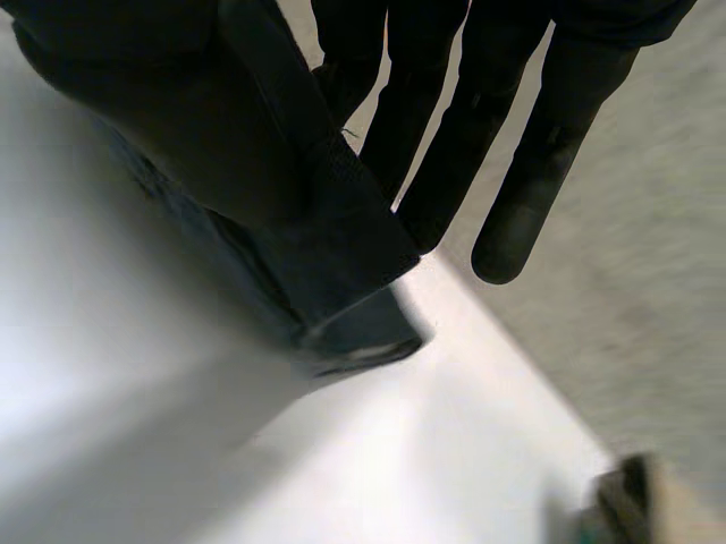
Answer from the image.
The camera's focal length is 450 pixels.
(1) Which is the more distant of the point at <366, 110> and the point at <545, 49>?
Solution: point at <366, 110>
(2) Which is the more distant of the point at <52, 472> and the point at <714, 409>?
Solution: point at <714, 409>
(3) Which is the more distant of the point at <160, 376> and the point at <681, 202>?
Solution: point at <681, 202>
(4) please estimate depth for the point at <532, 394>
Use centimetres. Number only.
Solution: 61
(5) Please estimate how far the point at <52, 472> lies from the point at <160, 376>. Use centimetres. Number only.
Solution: 7
